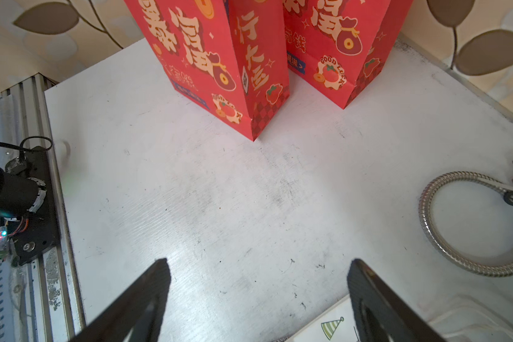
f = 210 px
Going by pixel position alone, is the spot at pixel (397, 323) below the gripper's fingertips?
yes

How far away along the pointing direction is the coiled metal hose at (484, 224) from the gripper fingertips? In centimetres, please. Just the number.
14.5

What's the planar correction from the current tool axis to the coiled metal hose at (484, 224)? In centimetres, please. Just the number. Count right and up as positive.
(29.6, -10.9)

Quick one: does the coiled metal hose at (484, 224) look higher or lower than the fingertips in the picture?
higher

